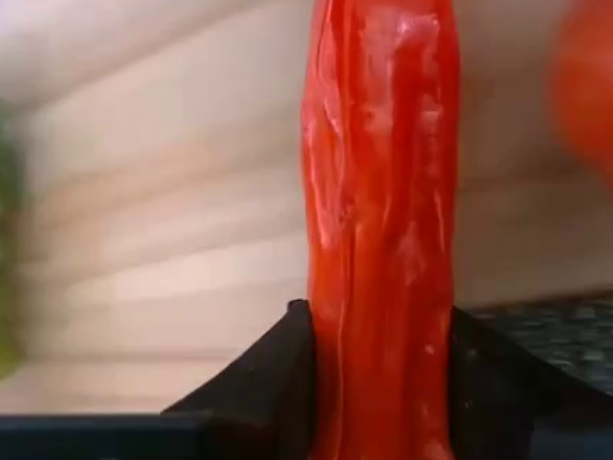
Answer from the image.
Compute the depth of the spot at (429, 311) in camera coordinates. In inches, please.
It's about 3.2 in away.

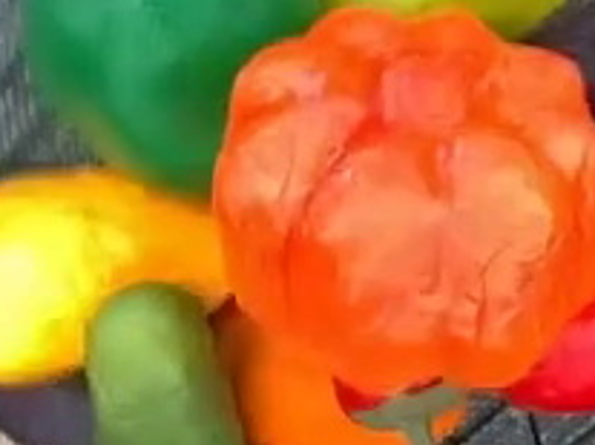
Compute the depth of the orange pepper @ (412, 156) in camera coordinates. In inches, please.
It's about 6.4 in away.

